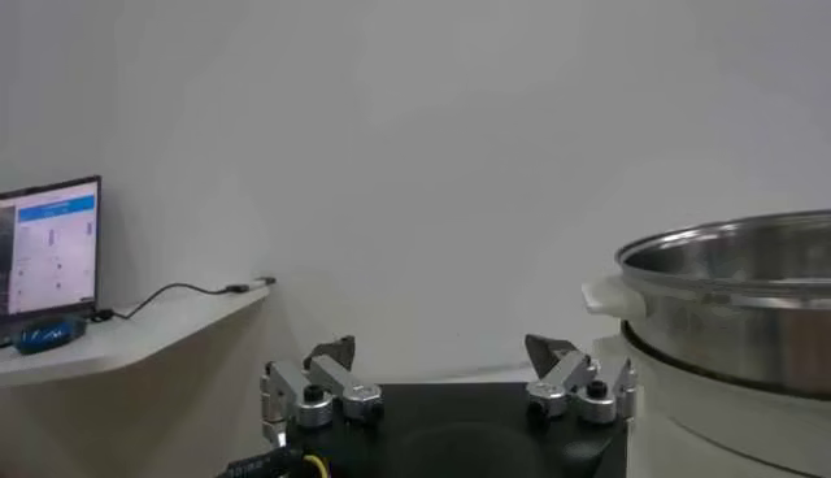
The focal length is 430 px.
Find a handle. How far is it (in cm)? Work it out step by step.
Location: (613, 299)
Edges: (583, 297), (642, 297)
Size in pixels = 642 - 583 = 59 px
Actual size ≈ 4.8 cm
Depth = focal length × actual size / size in pixels = 430 × 4.8 / 59 = 35.0 cm
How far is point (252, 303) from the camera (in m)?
0.76
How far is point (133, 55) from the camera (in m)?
0.72
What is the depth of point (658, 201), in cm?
66.9
